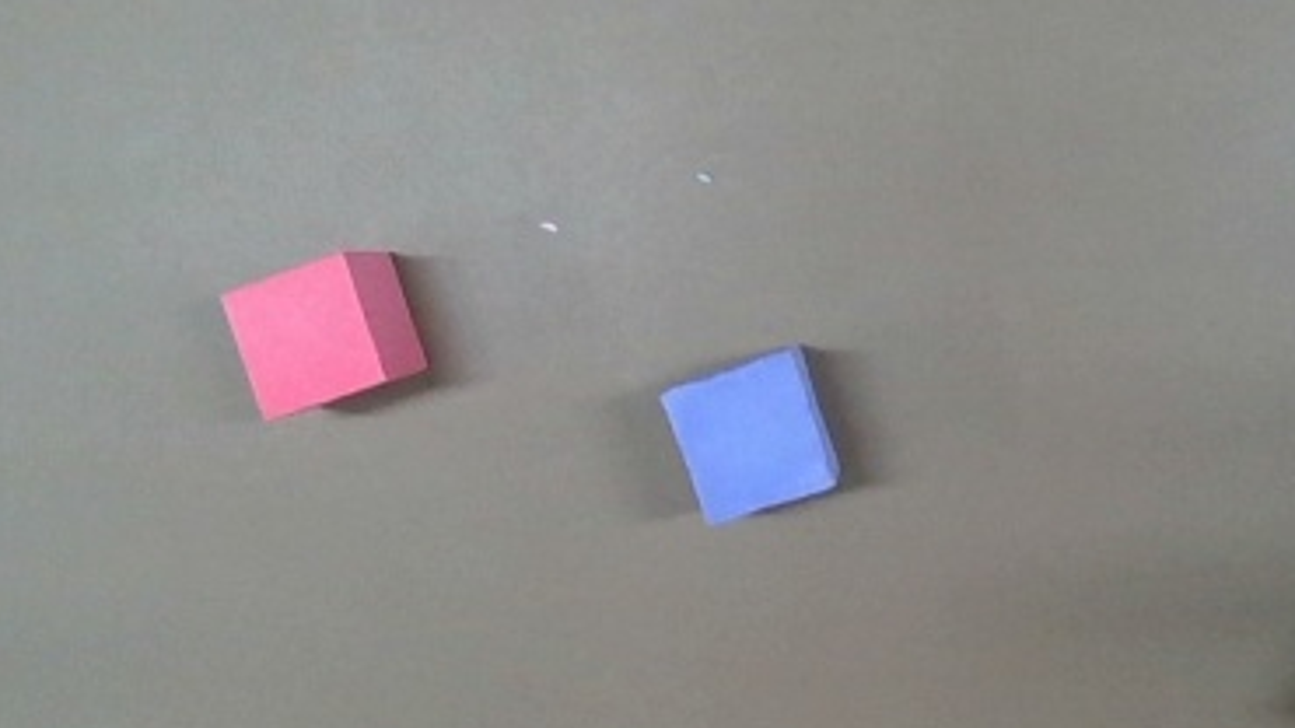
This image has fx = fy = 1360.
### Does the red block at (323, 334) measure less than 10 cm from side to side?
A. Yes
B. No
A

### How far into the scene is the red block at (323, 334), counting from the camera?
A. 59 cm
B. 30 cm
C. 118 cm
A

